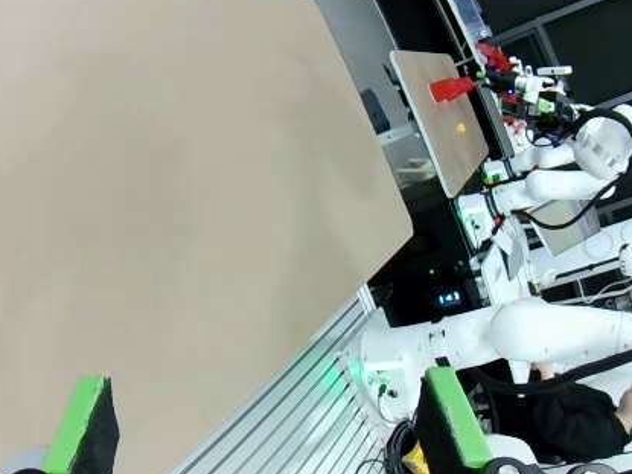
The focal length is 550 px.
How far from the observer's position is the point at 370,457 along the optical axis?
42.33 inches

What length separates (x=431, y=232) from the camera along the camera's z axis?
226.3 cm

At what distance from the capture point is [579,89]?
4.260 metres

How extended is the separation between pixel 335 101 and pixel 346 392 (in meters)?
0.585

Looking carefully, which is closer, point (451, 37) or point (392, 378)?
point (392, 378)

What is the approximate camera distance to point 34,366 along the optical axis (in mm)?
407

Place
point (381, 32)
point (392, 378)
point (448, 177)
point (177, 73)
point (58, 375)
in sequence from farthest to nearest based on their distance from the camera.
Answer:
point (381, 32) > point (448, 177) > point (392, 378) > point (177, 73) > point (58, 375)

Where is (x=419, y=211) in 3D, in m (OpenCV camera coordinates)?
(0.429, -0.106, 2.261)

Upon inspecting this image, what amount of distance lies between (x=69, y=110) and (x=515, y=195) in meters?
1.939

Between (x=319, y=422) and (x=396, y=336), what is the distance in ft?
0.855

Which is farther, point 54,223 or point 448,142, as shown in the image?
point 448,142

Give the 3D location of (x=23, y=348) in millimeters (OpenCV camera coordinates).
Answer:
(-239, 93, 404)

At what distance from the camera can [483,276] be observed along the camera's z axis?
2.257 meters

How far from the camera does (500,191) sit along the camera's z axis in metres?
2.183

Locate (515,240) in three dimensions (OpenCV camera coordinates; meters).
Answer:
(1.009, 0.016, 2.674)

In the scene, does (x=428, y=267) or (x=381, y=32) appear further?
(x=381, y=32)

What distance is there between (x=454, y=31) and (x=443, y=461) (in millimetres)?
4663

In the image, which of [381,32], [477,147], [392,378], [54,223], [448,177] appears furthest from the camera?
[381,32]

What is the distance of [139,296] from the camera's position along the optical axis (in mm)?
532

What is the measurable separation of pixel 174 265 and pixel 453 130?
2.076m

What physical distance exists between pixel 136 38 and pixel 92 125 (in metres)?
0.164

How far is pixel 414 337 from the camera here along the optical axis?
3.593 ft

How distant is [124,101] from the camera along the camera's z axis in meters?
0.590
